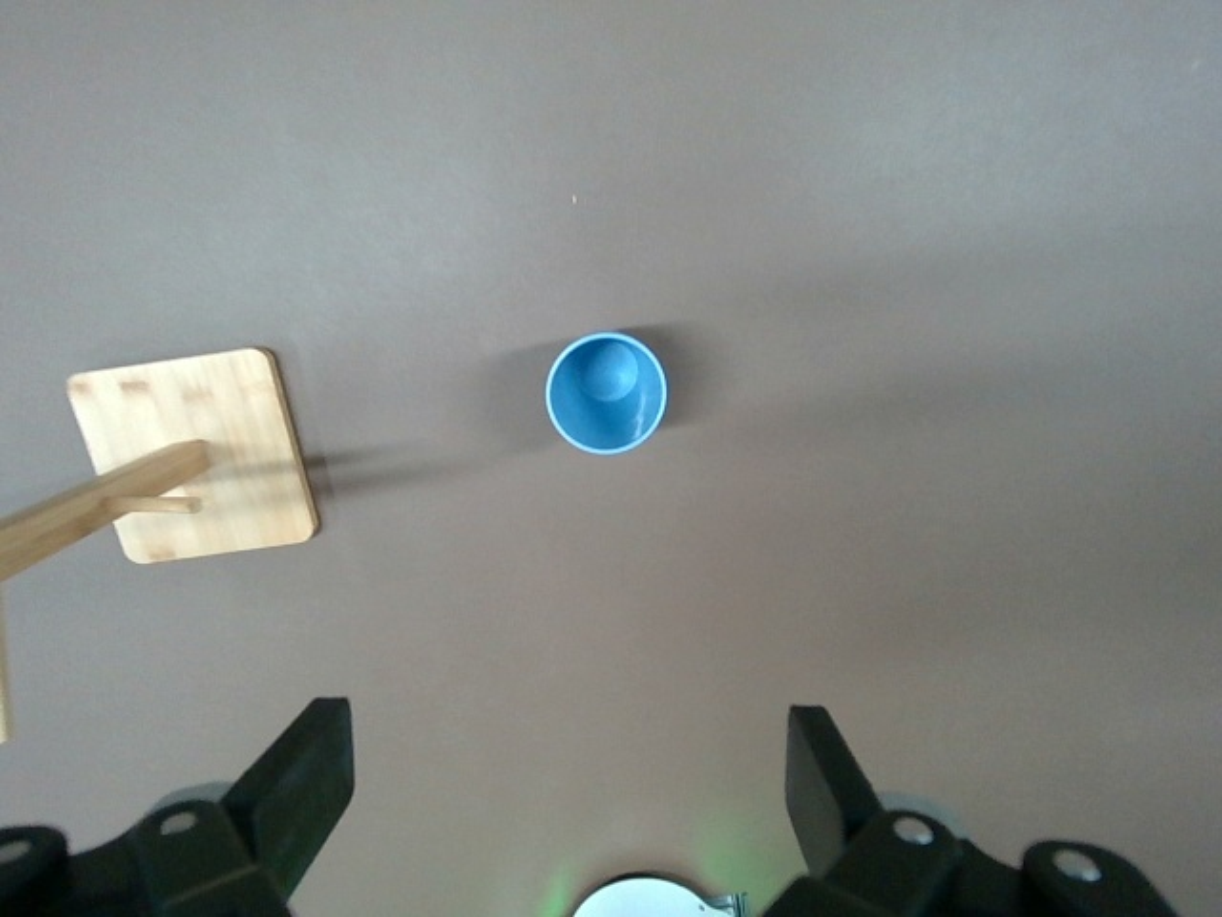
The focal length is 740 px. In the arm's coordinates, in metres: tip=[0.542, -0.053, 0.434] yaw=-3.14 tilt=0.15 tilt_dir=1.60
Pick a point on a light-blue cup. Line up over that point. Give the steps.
Light-blue cup: pixel (604, 381)
Spot straight below the gripper: (599, 430)
Error right in the picture ~ 0.003 m
Error up in the picture ~ 0.030 m
Picture right, in the arm's axes = (cos(yaw), sin(yaw)) = (cos(-3.14), sin(-3.14)) = (-1.000, -0.002)
Picture up, in the arm's axes = (-sin(yaw), cos(yaw)) = (0.002, -1.000)
Move = error right * picture right + error up * picture up = 0.003 * (-1.000, -0.002) + 0.030 * (0.002, -1.000) = (-0.003, -0.030) m
Target = tip + move = (0.542, -0.053) + (-0.003, -0.030) = (0.539, -0.083) m
Length of the move = sqrt((-0.003)**2 + (-0.030)**2) = 0.030 m
Lined up to begin with (within 0.02 m)? 0.030 >= 0.02, so no
